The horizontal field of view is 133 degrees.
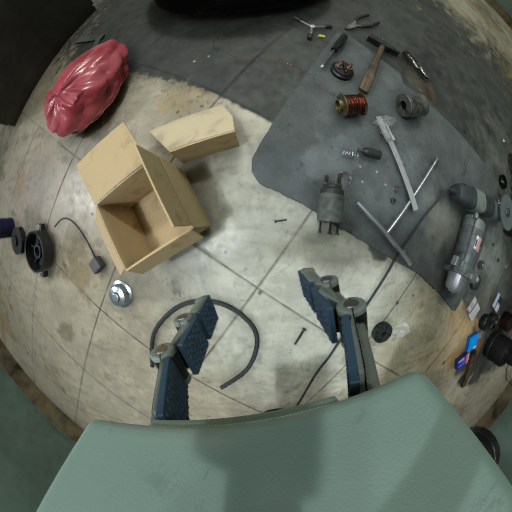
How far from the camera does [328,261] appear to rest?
17.15 inches

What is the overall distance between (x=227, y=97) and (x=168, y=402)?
1.667ft

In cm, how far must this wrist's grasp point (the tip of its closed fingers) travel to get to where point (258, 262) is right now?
27.6

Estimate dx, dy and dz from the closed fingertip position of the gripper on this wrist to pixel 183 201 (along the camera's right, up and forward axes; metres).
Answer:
(-0.113, 0.122, 0.158)

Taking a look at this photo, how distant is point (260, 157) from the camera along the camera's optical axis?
0.402 m

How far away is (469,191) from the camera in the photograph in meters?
0.335

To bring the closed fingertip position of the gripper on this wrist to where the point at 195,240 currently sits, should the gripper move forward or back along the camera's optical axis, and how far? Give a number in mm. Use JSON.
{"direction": "forward", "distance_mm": 183}

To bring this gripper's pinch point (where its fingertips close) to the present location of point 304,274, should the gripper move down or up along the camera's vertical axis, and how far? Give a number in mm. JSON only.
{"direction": "up", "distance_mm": 24}

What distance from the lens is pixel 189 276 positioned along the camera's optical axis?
1.478 ft

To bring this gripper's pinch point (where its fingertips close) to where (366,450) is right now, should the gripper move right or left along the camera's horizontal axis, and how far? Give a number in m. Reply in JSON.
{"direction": "right", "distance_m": 0.018}

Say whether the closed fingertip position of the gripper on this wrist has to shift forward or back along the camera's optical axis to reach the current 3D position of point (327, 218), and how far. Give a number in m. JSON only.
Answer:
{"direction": "forward", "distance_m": 0.206}

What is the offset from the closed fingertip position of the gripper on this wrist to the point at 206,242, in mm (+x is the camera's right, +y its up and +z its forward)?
(-100, 65, 272)

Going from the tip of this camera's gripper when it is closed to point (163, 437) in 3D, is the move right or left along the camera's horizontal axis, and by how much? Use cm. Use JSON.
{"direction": "left", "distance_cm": 2.2}

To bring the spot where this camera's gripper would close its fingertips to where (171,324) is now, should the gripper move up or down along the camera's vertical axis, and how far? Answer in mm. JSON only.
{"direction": "down", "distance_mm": 121}

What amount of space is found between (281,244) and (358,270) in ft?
0.579

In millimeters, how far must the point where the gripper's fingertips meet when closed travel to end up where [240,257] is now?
278

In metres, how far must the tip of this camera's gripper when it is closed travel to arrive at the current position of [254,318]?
0.309

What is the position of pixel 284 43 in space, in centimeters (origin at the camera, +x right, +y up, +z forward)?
(6.8, 51.1, 35.4)

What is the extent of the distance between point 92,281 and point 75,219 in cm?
17.0

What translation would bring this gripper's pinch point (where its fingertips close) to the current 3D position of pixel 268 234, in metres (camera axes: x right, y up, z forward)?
(0.024, 0.080, 0.265)
